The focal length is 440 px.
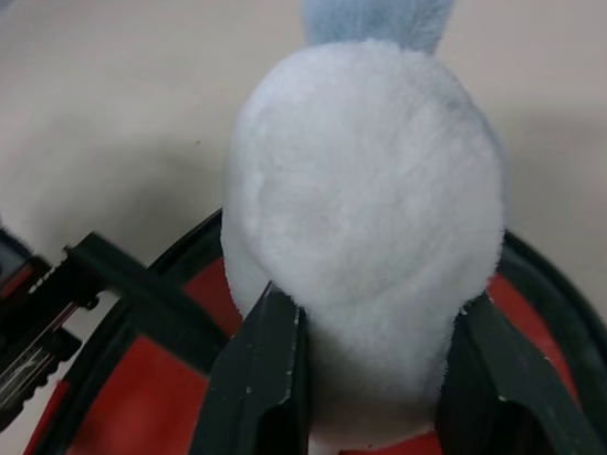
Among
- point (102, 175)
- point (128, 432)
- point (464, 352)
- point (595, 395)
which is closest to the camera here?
point (464, 352)

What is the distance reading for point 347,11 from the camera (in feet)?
0.264

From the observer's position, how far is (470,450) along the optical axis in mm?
63

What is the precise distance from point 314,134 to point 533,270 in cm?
8.4

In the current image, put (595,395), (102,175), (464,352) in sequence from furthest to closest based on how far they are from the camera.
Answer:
(102,175)
(595,395)
(464,352)

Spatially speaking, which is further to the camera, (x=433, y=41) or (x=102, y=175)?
(x=102, y=175)

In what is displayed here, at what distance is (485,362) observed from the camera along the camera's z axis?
60 millimetres

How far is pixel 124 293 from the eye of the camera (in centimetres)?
13.3

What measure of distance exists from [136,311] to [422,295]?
0.101 meters

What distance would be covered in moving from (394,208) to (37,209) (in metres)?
0.304

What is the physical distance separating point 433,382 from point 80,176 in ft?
0.966

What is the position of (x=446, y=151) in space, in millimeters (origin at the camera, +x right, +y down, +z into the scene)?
(22, -12, 68)

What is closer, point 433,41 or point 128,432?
point 433,41

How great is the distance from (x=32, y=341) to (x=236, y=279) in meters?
0.083

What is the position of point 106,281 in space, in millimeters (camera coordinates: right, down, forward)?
(-59, 16, 132)

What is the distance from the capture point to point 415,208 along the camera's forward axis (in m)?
0.065

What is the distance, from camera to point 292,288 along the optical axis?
6.8cm

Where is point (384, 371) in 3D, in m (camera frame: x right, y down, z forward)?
(0.013, 0.023, 0.069)

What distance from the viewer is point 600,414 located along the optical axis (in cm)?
10.2

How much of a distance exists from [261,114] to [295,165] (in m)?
0.013

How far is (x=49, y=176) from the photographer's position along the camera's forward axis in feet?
1.041

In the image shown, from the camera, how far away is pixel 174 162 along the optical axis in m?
0.264

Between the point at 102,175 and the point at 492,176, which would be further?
the point at 102,175
